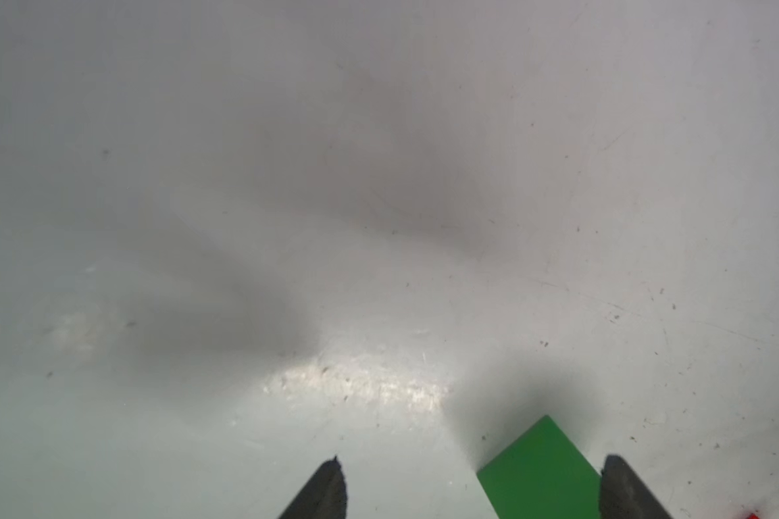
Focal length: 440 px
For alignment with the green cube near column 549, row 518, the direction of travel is right.
